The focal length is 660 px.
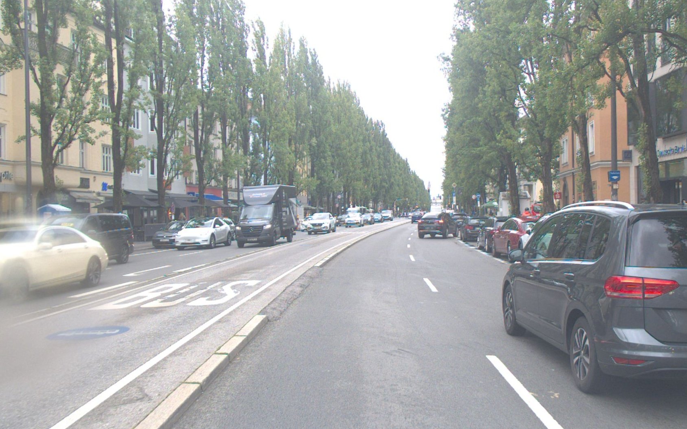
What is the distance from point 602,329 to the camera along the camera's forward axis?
5.48 m

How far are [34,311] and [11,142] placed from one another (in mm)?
32561

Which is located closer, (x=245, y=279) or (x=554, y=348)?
(x=554, y=348)

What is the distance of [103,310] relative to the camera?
11.0 m

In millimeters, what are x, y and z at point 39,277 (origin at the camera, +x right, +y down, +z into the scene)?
(-6357, 1262, 13987)

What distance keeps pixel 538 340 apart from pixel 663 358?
3371mm

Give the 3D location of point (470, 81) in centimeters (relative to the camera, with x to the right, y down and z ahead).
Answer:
(1051, -1048, 5392)

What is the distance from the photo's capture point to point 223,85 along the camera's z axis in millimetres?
55965

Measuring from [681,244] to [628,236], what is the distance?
1.43 ft

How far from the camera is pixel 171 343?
7608 mm

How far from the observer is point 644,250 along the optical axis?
501 cm

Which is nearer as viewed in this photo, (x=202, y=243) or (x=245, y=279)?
(x=245, y=279)

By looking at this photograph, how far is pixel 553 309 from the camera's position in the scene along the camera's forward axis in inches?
259

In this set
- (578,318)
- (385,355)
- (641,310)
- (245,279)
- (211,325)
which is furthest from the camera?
(245,279)

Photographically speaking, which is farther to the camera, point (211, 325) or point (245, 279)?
point (245, 279)

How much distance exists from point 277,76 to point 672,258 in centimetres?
7586

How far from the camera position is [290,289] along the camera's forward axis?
12.9 m

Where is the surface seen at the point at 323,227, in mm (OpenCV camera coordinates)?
(-1634, 995, 53243)

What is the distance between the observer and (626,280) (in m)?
5.12

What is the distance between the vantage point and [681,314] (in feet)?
14.1

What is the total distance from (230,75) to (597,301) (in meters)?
61.0

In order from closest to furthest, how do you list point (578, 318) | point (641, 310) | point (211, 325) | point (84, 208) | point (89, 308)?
1. point (641, 310)
2. point (578, 318)
3. point (211, 325)
4. point (89, 308)
5. point (84, 208)

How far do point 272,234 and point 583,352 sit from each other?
29248 millimetres
